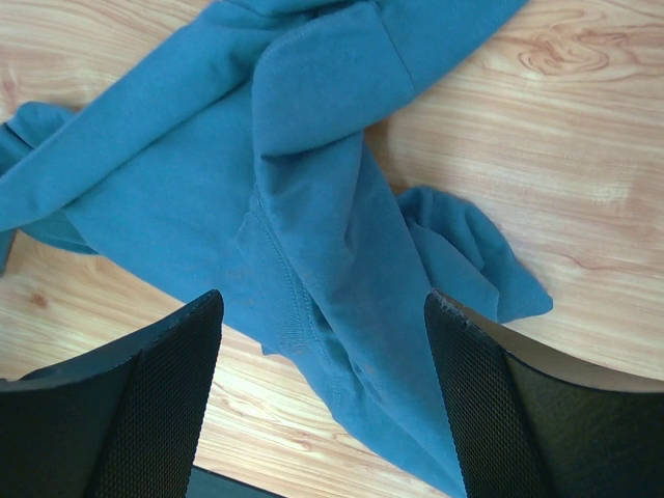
Can you tell if pixel (552, 231) is more than 7.5 inches away from the camera? (Y/N) Y
What's the depth of pixel (326, 141) in this frame in inches? 8.2 inches
I want the depth gap: how far behind pixel (641, 405) is pixel (52, 110) in inches? 9.0 inches
